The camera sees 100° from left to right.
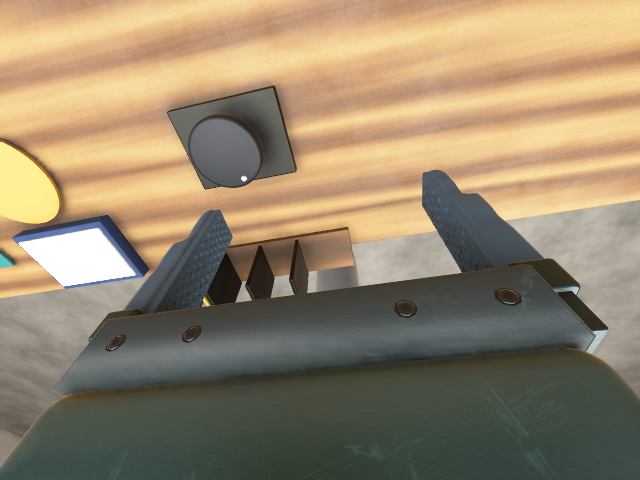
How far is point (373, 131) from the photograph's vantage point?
0.918 ft

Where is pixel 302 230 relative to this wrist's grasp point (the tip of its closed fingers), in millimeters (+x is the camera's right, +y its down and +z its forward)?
(-23, 6, 202)

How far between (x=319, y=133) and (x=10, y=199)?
378 millimetres

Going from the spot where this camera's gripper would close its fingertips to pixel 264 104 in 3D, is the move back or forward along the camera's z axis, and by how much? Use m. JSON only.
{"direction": "forward", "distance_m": 0.106}

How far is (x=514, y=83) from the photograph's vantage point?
0.253m

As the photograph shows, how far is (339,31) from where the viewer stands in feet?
0.762

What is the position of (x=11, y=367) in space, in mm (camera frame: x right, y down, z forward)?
(-2299, 950, 2015)

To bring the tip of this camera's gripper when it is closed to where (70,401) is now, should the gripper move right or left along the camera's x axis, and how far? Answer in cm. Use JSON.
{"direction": "left", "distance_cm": 5.2}

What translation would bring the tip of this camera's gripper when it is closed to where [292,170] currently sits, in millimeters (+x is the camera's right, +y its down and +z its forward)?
(-30, -57, 144)

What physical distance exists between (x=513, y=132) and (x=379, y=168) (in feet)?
0.454

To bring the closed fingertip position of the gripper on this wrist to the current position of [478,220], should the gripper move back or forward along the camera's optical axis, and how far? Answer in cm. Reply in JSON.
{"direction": "back", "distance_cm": 5.4}

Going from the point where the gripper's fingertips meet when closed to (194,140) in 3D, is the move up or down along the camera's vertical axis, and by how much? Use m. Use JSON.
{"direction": "up", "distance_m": 0.071}

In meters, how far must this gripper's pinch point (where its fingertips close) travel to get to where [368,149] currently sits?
0.168

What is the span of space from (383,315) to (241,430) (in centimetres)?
3.4

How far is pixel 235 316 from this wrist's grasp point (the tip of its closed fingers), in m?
0.095

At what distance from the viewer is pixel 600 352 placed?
1794 millimetres

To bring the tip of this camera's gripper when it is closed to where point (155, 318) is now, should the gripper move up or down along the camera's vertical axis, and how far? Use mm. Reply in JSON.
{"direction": "down", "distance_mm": 39}

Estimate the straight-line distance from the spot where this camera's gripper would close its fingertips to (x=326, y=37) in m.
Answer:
0.178

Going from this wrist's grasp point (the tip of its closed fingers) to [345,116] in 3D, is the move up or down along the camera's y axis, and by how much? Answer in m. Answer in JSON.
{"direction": "up", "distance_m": 0.106}

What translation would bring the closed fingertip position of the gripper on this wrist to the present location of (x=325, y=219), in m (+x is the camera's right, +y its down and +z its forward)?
(0.007, -0.008, 0.192)
